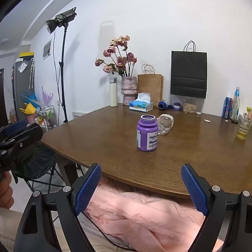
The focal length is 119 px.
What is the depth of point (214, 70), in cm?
67.4
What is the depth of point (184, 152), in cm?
34.6
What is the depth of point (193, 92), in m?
0.70
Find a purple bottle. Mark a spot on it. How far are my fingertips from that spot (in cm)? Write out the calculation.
Where the fingertips would meet: at (142, 164), depth ≈ 12.9 cm
Purple bottle: at (147, 135), depth ≈ 32.5 cm
Forward = object depth - fingertip depth = 32.5 - 12.9 = 19.6 cm
Right of the fingertips ≈ 1.7 cm
Down from the fingertips ≈ -2.5 cm
Total distance = sqrt(forward^2 + right^2 + down^2) = sqrt(19.6^2 + 1.7^2 + (-2.5)^2) = 19.8 cm
